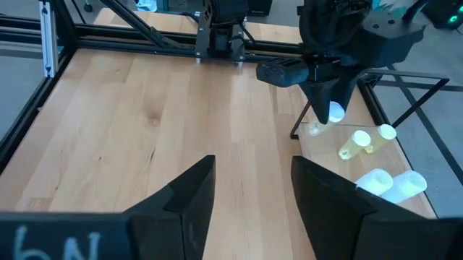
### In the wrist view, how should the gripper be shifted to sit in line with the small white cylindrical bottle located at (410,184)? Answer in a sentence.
Lining up the fingers on the small white cylindrical bottle located at (410,184) means moving them 0.251 m right and 0.141 m down.

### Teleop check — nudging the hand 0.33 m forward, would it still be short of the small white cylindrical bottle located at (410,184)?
no

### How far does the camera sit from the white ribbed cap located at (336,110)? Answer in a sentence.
The z-distance from the camera to the white ribbed cap located at (336,110) is 0.312 m.

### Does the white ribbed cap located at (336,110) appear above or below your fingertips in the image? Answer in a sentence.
In the image, the white ribbed cap located at (336,110) is above the fingertips.

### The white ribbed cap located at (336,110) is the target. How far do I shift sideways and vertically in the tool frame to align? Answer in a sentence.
The sideways and vertical offset from the gripper's axis to the white ribbed cap located at (336,110) is 0.130 m right and 0.032 m down.

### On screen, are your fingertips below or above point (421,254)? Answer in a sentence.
In the photo, the fingertips are above point (421,254).

